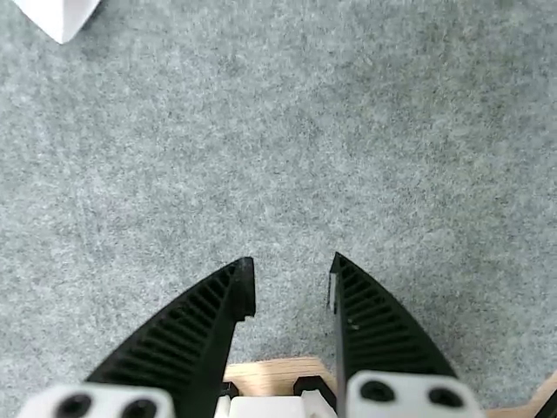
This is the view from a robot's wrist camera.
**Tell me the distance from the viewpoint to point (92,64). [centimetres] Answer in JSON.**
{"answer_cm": 19.8}

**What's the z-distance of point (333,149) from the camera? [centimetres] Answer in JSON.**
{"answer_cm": 20.6}

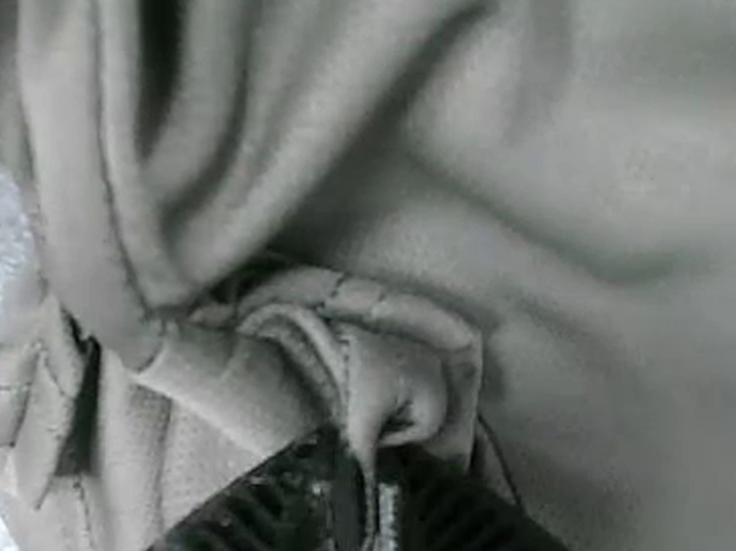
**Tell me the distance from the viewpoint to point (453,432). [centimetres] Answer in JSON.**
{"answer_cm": 13.6}

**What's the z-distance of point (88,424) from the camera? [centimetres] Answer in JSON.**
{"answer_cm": 14.6}

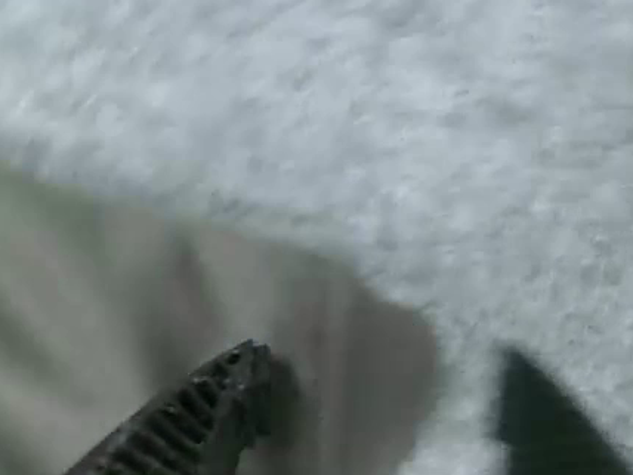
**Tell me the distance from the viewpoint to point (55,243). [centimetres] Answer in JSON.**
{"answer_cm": 14.3}

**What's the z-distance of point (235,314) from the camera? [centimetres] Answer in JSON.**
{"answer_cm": 15.4}

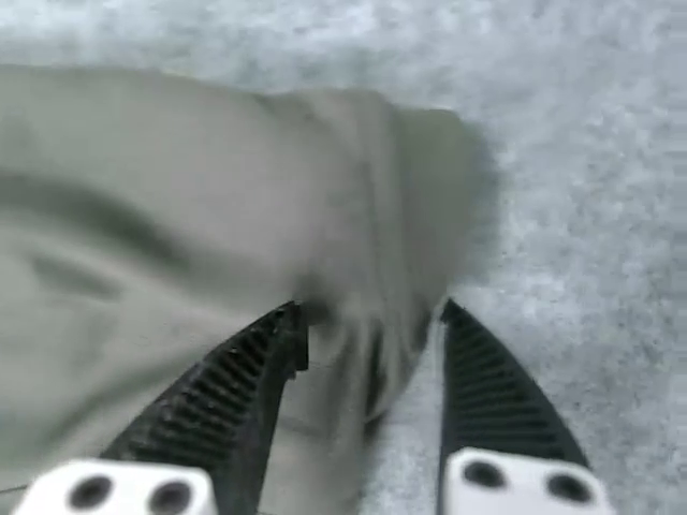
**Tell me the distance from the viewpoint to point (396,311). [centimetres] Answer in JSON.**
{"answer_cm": 13.5}

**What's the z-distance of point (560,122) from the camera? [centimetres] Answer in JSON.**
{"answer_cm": 12.3}

